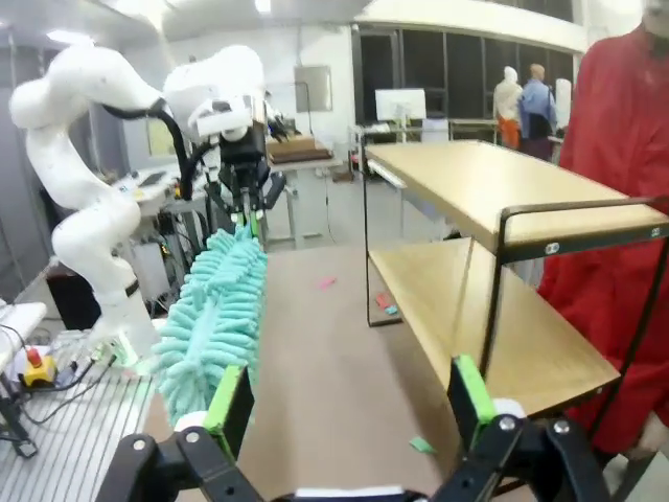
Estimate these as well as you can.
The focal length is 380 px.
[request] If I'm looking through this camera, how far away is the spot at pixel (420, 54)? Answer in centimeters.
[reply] 563.9
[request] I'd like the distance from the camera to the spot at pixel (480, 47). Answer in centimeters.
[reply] 552.8
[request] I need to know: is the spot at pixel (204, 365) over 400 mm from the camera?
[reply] no
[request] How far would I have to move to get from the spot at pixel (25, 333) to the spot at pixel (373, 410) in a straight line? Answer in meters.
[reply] 0.933
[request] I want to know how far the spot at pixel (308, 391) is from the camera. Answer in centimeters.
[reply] 56.9
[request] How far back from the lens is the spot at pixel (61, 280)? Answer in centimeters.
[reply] 190.7
